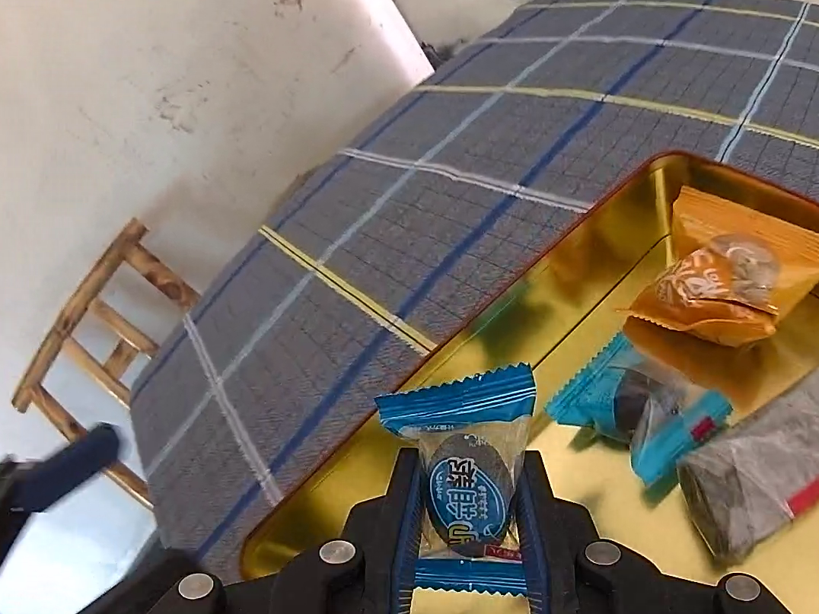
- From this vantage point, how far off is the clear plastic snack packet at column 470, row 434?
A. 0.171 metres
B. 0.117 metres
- B. 0.117 metres
